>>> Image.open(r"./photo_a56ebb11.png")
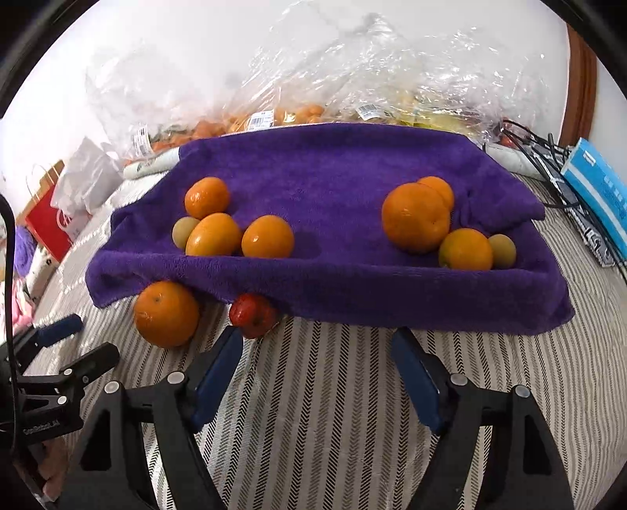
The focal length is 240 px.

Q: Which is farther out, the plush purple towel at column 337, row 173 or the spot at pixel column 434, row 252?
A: plush purple towel at column 337, row 173
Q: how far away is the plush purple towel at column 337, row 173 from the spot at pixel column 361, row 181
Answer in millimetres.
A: 29
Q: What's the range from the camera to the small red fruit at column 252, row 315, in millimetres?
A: 117
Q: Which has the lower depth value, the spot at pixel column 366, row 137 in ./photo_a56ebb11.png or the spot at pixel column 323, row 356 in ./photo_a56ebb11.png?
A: spot at pixel column 323, row 356 in ./photo_a56ebb11.png
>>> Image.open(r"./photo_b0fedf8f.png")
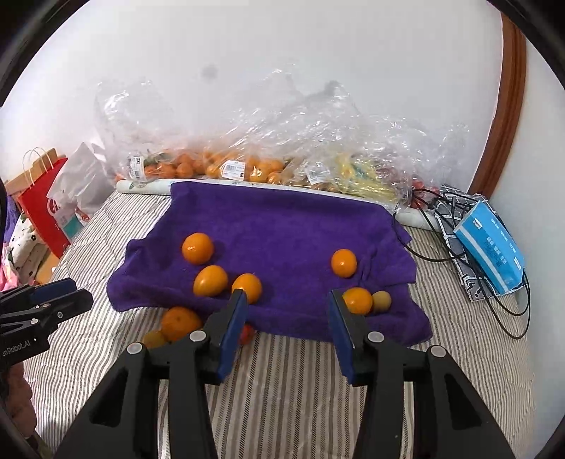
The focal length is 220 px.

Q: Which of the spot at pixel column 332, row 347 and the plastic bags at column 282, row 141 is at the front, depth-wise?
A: spot at pixel column 332, row 347
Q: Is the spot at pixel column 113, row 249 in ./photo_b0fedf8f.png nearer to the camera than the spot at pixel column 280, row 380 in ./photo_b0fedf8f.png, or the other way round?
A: spot at pixel column 280, row 380 in ./photo_b0fedf8f.png
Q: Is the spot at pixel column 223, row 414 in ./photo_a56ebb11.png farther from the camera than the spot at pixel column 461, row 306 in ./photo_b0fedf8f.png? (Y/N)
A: N
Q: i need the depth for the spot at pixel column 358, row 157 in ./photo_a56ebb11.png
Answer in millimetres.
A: 237
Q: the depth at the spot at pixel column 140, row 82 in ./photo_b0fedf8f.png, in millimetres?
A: 218
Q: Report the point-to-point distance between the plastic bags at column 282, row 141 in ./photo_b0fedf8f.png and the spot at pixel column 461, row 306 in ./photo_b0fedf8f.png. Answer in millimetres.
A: 423
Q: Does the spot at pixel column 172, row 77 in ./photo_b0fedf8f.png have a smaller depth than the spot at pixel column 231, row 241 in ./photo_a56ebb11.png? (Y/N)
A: N
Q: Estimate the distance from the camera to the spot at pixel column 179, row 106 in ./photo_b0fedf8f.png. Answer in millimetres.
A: 389
